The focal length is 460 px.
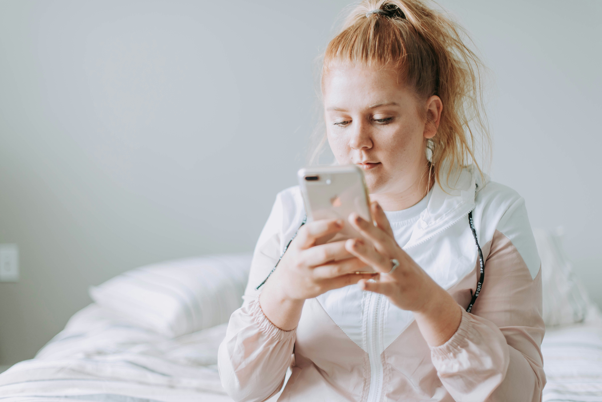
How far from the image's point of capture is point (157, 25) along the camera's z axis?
174 centimetres

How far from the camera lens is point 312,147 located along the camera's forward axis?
3.63ft

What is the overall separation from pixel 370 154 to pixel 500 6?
1.35 metres

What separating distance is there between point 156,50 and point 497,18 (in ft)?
4.29

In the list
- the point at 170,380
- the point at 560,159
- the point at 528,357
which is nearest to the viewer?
the point at 528,357

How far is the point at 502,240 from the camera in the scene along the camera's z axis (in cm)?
75

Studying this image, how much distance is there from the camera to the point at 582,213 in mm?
1766

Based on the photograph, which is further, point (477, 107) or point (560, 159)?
point (560, 159)

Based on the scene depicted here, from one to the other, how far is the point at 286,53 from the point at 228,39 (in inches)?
9.2

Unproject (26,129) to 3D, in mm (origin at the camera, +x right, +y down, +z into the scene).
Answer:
(-1030, -269, 1718)

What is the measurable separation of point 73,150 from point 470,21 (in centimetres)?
160

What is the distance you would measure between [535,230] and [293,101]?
101 cm

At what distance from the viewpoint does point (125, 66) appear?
5.73 feet

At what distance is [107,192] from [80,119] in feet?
0.97

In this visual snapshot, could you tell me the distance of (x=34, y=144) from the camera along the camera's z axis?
173cm

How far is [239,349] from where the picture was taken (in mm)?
715

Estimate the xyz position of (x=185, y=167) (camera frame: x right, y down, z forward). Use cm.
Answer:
(-46, -13, 181)

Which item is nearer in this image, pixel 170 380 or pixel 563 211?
pixel 170 380

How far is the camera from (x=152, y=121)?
5.84 feet

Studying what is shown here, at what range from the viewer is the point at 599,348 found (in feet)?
3.99

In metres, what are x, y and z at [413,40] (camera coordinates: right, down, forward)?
(0.19, -0.27, 0.77)

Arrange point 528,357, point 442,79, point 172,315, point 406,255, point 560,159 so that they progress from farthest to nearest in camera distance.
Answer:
point 560,159
point 172,315
point 442,79
point 528,357
point 406,255

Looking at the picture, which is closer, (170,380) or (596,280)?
(170,380)
